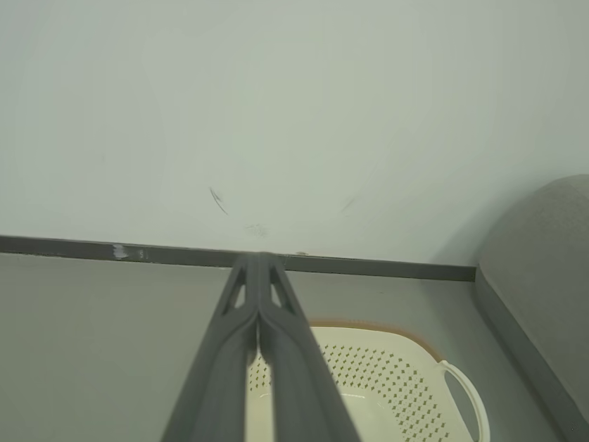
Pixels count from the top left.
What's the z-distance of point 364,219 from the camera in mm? about 698 mm
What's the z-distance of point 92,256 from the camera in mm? about 663 mm
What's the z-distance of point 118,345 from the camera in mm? about 536 mm
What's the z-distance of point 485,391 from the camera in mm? about 618 mm
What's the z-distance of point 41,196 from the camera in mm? about 581 mm
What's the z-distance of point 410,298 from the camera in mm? about 761 mm
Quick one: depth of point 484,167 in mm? about 644 mm
